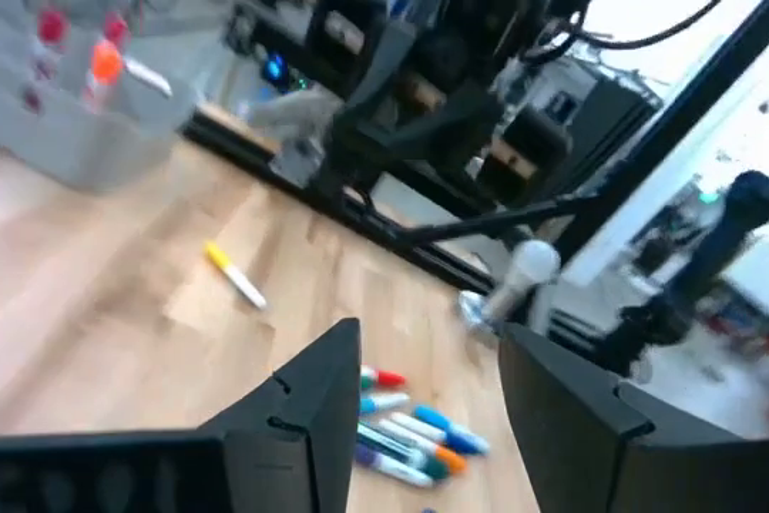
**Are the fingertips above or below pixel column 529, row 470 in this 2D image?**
above

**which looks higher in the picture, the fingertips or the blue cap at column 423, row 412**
the fingertips

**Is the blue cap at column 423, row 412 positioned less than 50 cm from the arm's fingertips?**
yes

